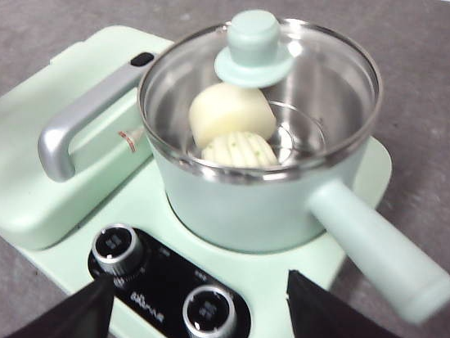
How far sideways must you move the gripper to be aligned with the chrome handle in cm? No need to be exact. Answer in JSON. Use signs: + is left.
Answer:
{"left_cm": 10}
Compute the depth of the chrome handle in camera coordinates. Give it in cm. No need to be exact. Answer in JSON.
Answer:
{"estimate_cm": 28}
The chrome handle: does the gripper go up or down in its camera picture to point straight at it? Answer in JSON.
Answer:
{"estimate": "up"}
